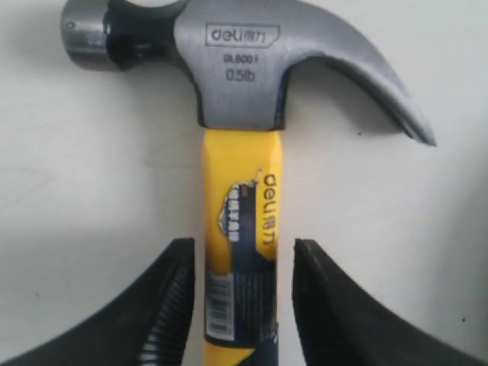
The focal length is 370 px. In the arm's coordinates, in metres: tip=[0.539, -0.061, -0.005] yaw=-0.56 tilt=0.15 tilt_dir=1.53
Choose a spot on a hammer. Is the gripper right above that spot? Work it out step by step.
Hammer: pixel (238, 49)
Spot straight below the gripper: (247, 266)
Error right in the image ≈ -0.002 m
Error up in the image ≈ 0.066 m
Image right, in the arm's axes = (cos(yaw), sin(yaw)) = (cos(-0.56), sin(-0.56)) = (0.847, -0.531)
Image up, in the arm's axes = (-sin(yaw), cos(yaw)) = (0.531, 0.847)
Move = error right · image right + error up · image up = -0.002 · (0.847, -0.531) + 0.066 · (0.531, 0.847) = (0.033, 0.057) m
Target = tip + move = (0.539, -0.061) + (0.033, 0.057) = (0.572, -0.004) m
Length of the move = √(0.033² + 0.057²) = 0.066 m
Lined up (within 0.02 m)? 0.066 ≥ 0.02, so no
